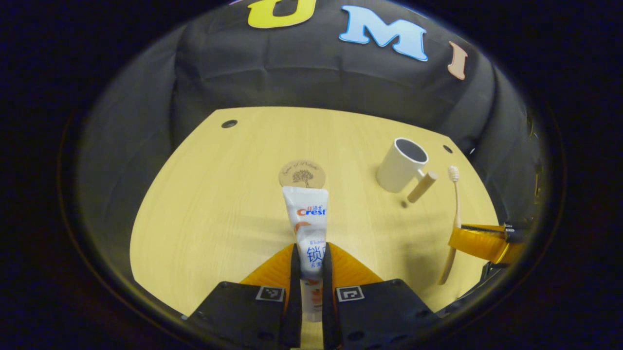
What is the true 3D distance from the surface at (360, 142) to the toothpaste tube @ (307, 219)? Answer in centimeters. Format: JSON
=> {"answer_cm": 41.3}
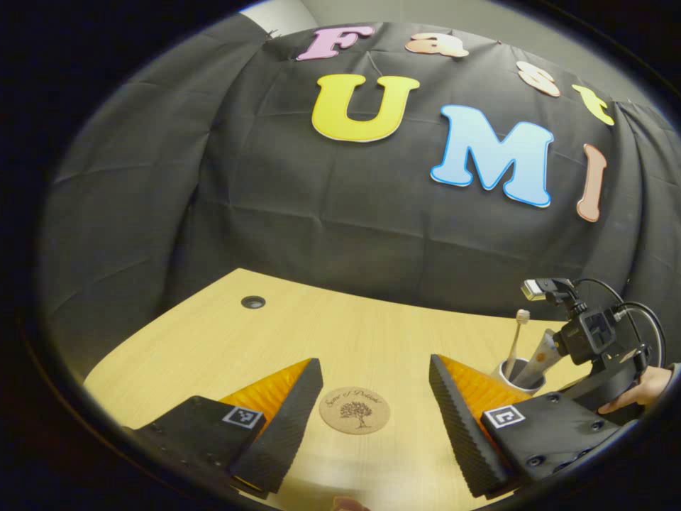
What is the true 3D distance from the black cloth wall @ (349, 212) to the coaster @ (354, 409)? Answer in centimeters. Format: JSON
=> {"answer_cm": 62.0}
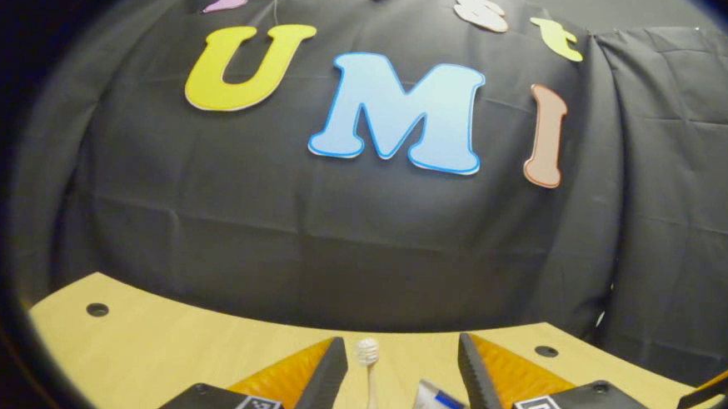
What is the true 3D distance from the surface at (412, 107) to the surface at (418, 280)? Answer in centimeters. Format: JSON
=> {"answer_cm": 50.4}
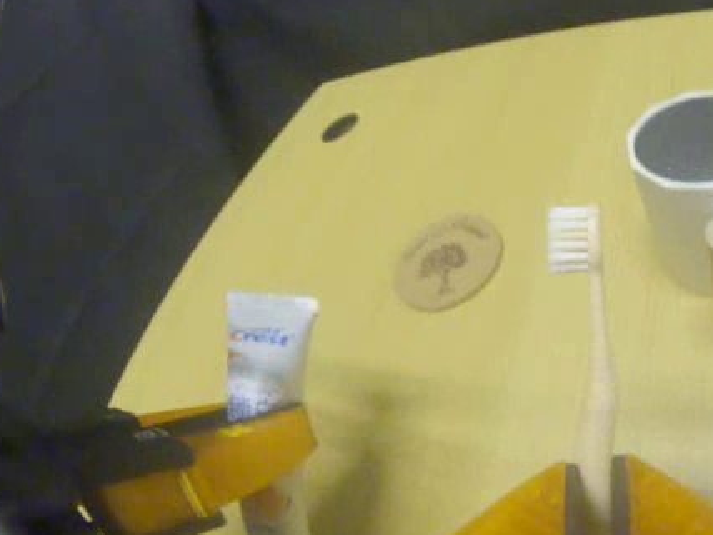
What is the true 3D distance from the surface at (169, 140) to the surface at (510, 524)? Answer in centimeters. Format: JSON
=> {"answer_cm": 102.9}
